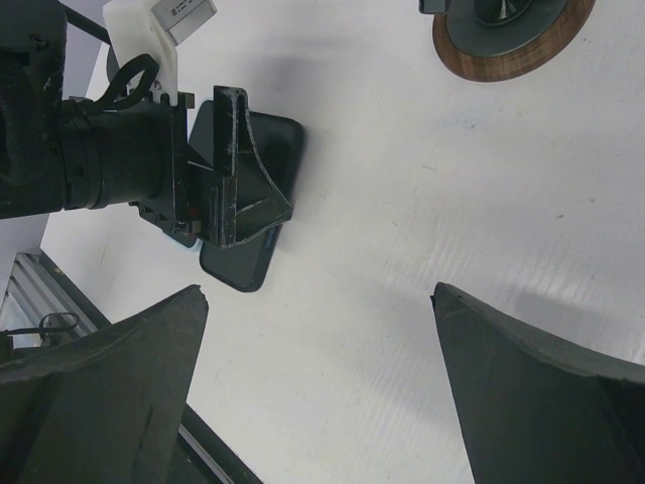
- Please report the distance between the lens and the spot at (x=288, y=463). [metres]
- Approximately 0.292 metres.
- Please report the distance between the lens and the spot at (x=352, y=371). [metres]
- Approximately 0.272 metres.
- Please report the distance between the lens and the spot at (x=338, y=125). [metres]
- Approximately 0.310 metres.
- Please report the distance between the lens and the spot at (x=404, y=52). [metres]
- Approximately 0.284 metres.
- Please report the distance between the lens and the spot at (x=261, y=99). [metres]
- Approximately 0.368 metres.
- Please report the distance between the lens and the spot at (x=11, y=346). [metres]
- Approximately 0.436 metres.
